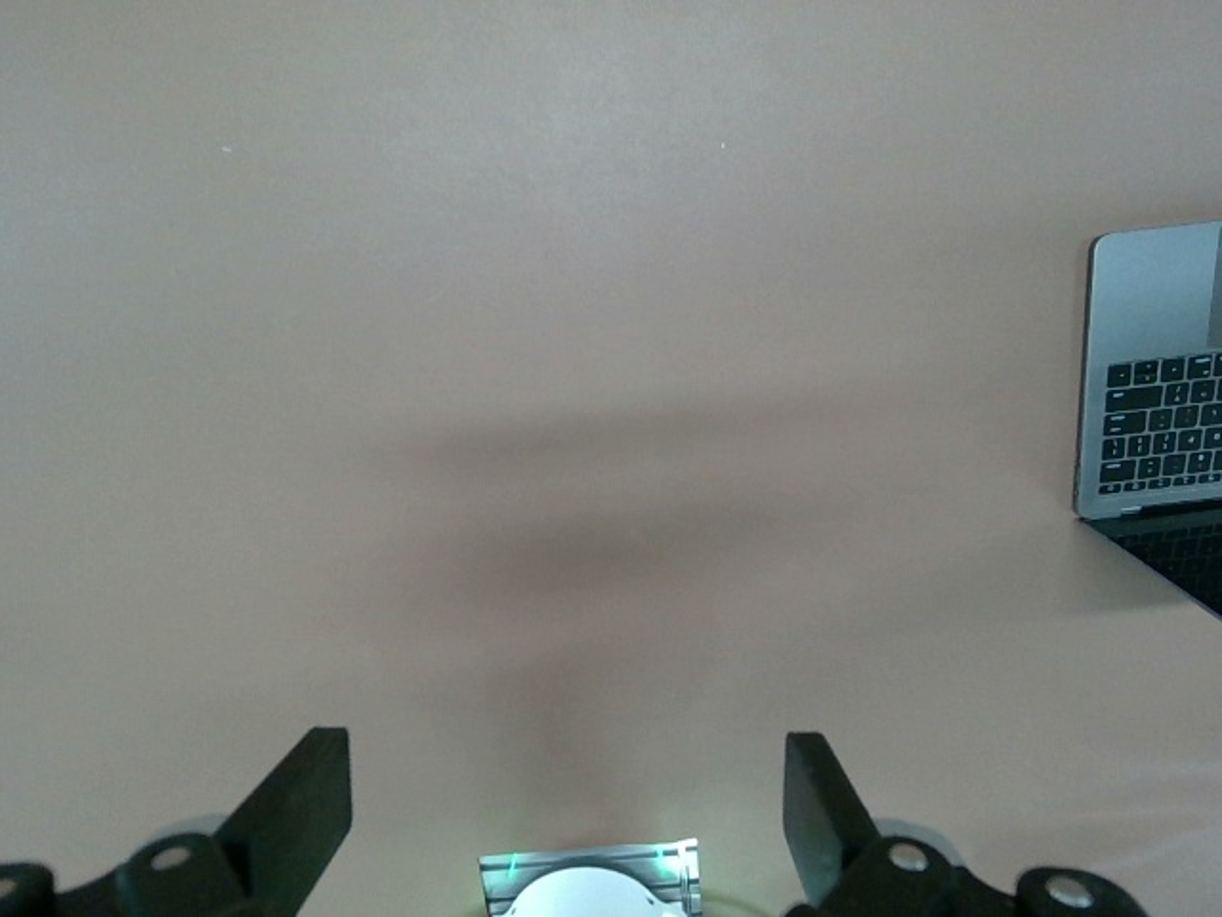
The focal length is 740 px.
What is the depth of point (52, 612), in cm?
56.7
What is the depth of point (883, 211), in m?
0.50
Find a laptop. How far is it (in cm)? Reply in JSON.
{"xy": [1148, 486], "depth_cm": 55.4}
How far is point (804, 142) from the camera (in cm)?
48.5
